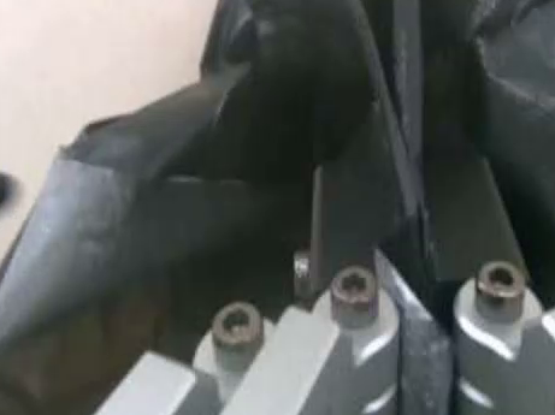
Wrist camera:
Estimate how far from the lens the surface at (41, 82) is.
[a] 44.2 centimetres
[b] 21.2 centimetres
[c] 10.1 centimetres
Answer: a
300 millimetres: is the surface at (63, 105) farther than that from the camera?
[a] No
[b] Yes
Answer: b
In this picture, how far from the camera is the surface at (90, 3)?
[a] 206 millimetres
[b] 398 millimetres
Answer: b
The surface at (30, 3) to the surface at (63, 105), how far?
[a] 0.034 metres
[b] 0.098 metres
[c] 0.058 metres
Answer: c
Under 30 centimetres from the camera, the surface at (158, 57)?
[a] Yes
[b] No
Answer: b
